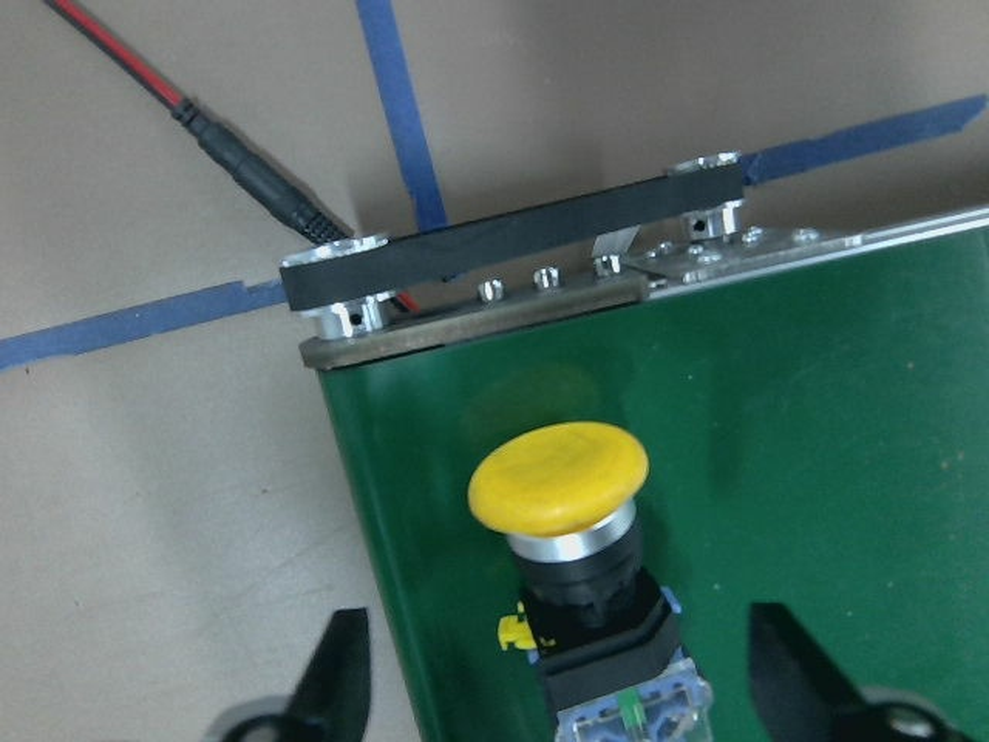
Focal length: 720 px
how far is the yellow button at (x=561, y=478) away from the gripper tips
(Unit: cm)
~3.5 cm
